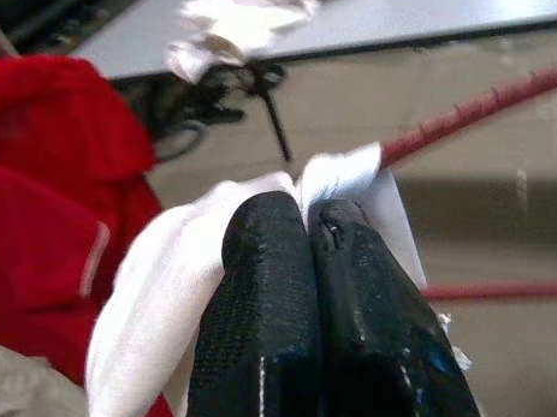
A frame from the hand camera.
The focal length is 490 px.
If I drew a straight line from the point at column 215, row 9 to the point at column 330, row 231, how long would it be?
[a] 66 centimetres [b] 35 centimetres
a
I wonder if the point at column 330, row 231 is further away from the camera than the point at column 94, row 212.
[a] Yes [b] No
b
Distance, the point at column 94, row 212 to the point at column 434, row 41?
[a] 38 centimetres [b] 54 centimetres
b
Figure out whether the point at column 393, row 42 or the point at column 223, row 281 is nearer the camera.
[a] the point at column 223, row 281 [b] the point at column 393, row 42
a
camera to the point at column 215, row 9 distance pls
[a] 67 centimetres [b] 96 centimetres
a
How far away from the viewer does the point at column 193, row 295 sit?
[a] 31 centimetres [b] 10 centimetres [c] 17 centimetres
b
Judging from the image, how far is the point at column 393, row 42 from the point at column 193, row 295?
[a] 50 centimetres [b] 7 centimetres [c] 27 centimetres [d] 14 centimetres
a
